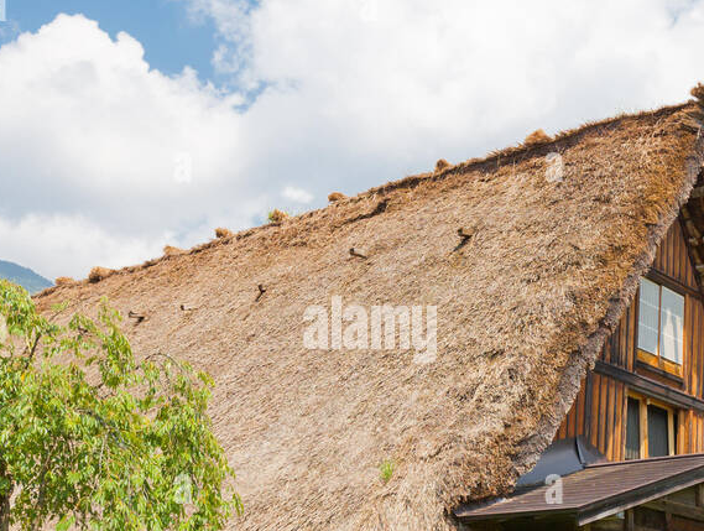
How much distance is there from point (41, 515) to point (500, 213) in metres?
7.63

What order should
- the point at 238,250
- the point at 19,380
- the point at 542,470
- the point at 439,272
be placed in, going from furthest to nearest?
1. the point at 238,250
2. the point at 439,272
3. the point at 542,470
4. the point at 19,380

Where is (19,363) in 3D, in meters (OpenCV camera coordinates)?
(-3.15, 0.93, 9.36)

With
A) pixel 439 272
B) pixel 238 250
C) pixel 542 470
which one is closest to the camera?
pixel 542 470

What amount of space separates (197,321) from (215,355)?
1.89 metres

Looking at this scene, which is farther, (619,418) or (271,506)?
(619,418)

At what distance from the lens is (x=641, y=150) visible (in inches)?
507

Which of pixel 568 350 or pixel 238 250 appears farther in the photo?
pixel 238 250

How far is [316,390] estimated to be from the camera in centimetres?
1217

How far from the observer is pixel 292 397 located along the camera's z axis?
12.3 m

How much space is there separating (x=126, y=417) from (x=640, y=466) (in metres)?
5.45

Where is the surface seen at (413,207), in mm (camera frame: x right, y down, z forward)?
(1015, -926, 16317)

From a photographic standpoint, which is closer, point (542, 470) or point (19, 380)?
point (19, 380)

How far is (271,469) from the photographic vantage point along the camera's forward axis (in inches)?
430

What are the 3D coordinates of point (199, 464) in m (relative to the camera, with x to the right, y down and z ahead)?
(-1.51, 1.97, 9.63)

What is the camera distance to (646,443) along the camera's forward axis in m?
12.9

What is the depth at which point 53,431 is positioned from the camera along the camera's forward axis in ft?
29.2

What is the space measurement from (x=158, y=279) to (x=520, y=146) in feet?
27.2

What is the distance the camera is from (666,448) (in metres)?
13.2

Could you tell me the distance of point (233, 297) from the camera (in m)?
16.9

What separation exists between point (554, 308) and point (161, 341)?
834 centimetres

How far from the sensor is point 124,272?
22.0m

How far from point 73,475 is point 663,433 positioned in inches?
319
